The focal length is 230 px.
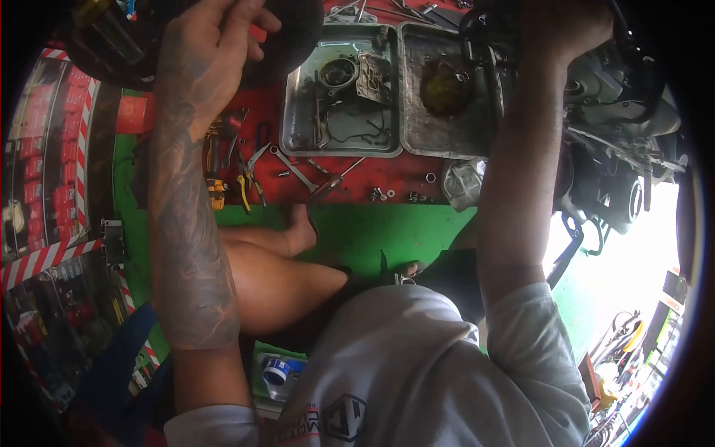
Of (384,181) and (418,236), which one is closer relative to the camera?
(384,181)

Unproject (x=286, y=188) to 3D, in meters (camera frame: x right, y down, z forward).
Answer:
(-0.151, -0.096, 0.558)

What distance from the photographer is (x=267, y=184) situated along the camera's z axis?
1.833 ft

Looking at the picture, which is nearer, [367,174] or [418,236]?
[367,174]

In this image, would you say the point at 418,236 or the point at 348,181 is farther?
the point at 418,236

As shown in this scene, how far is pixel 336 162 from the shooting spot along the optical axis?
545mm

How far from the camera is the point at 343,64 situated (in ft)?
1.444

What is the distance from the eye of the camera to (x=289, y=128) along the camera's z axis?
0.512m

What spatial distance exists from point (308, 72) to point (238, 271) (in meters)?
0.514

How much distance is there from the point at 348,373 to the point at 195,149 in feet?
0.806

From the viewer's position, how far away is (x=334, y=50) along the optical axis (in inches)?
18.96

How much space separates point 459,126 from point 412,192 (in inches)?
8.77

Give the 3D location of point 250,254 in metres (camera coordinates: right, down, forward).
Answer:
(-0.132, 0.038, 0.296)

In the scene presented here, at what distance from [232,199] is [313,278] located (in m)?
0.377

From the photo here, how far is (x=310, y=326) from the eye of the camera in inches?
13.74

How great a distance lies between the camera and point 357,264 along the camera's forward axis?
2.534 ft

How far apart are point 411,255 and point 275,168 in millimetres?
496

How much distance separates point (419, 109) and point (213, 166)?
21.44 inches

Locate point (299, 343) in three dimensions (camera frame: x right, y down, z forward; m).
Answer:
(-0.080, 0.198, 0.345)

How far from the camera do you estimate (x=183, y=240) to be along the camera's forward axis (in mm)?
149

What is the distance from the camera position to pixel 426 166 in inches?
20.98
